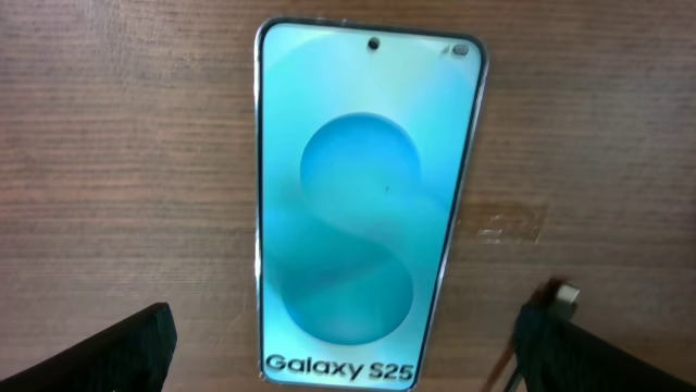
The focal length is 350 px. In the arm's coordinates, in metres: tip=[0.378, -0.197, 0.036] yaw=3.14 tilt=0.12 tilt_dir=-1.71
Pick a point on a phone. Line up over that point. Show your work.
Phone: at (368, 92)
Spot straight below the gripper: (344, 254)
Gap right in the image ≈ 0.007 m
Gap up in the image ≈ 0.058 m
Image right, in the arm's axes = (cos(yaw), sin(yaw)) = (cos(3.14), sin(3.14)) = (-1.000, 0.002)
Image up, in the arm's axes = (-sin(yaw), cos(yaw)) = (-0.002, -1.000)
Move = gap right * image right + gap up * image up = 0.007 * (-1.000, 0.002) + 0.058 * (-0.002, -1.000) = (-0.007, -0.058) m
Target = tip + move = (0.378, -0.197) + (-0.007, -0.058) = (0.371, -0.255) m
Length of the move = sqrt((-0.007)^2 + (-0.058)^2) = 0.058 m
Lined up to begin with (within 0.02 m)? 0.058 >= 0.02, so no
